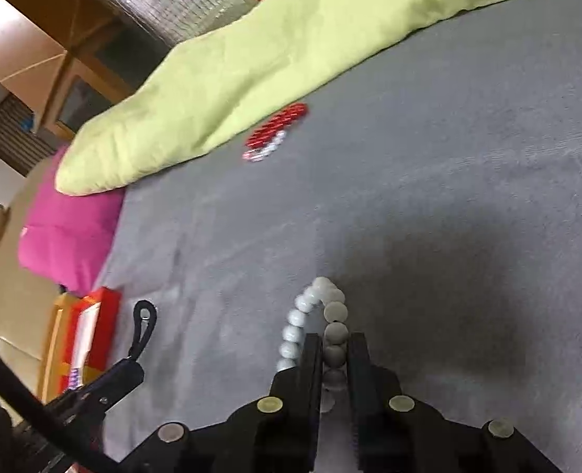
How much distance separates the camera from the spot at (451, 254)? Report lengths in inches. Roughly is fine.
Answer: 5
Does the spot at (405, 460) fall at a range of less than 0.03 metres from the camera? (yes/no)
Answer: no
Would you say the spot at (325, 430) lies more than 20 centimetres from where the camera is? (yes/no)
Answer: no
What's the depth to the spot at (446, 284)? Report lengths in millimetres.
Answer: 130
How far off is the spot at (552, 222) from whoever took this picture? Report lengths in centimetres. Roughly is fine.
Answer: 11
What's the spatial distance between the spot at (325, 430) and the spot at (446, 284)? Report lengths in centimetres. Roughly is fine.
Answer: 9
